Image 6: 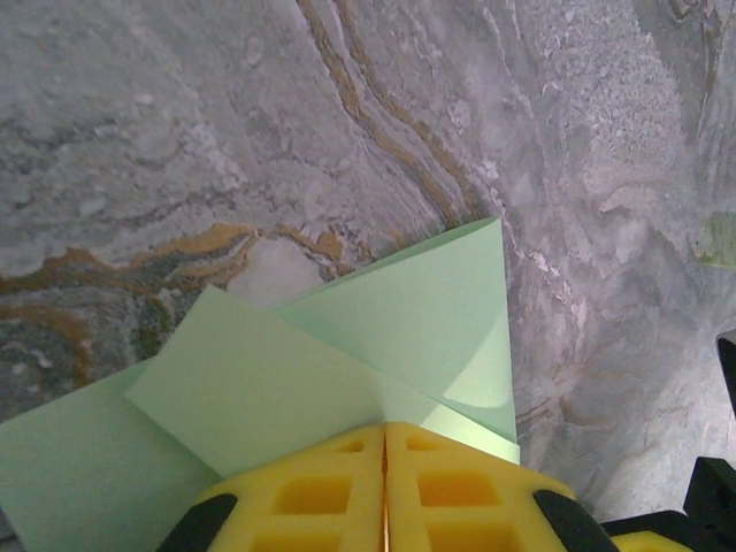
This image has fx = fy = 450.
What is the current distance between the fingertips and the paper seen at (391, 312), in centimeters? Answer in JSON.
{"answer_cm": 2.8}
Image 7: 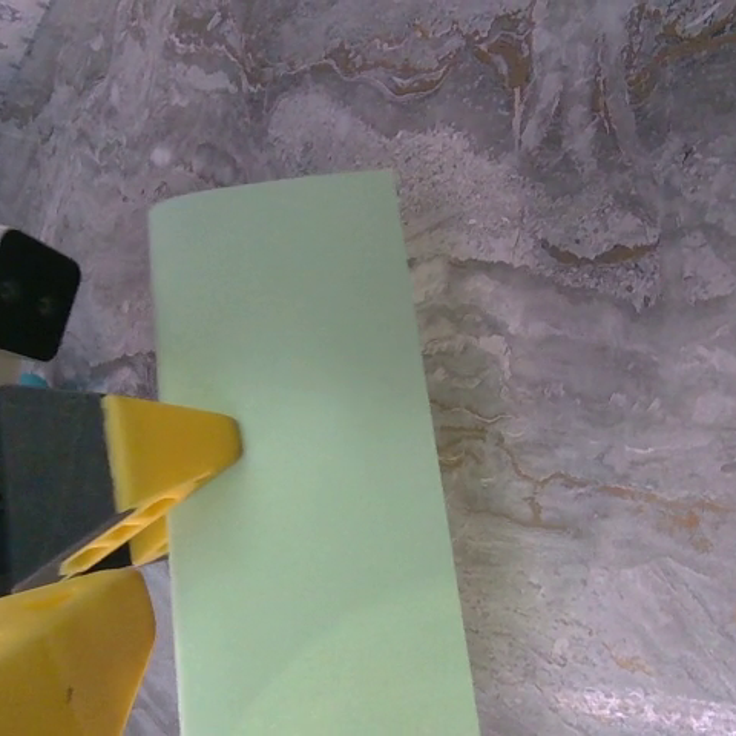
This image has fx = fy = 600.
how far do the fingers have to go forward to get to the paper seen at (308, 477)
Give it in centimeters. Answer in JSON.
{"answer_cm": 8.6}
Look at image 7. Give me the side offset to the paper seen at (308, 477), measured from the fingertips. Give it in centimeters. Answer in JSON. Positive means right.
{"right_cm": -4.2}
